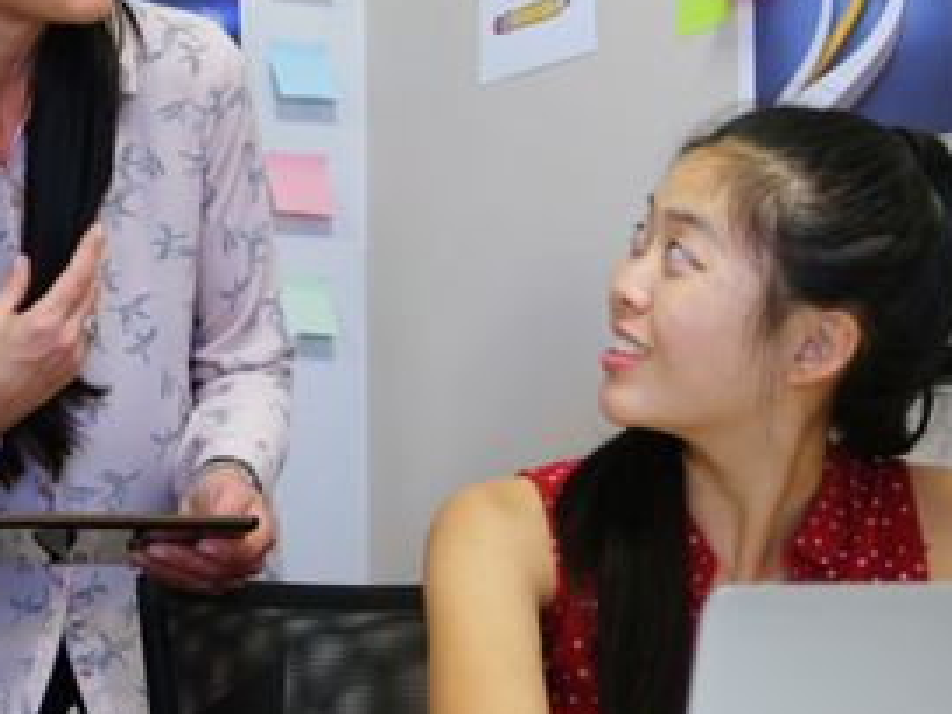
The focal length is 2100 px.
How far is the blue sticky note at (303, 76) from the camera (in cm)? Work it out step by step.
Edge pixels: (269, 73), (337, 73)
Actual size: about 7.9 cm
Size in pixels = 337 - 269 = 68 px
Depth = focal length * actual size / size in pixels = 2100 * 7.9 / 68 = 244.0 cm
